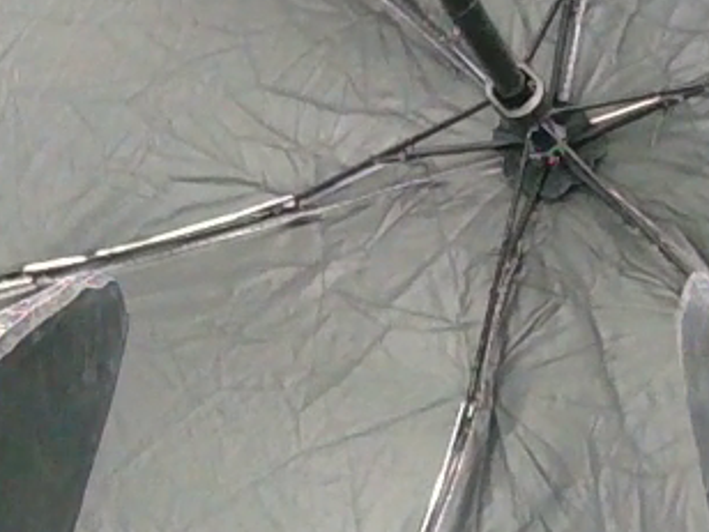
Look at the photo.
A straight line from the surface at 28,321 to the surface at 514,171 would be 311 millimeters long.
The depth of the surface at 293,411 is 414 millimeters.
In this image, the depth of the surface at 606,307 is roughly 380 millimeters.
Checking the surface at 698,169 against the surface at 28,321, the one with less depth is the surface at 28,321.
The estimated depth of the surface at 265,438 from the camera is 414 millimeters.
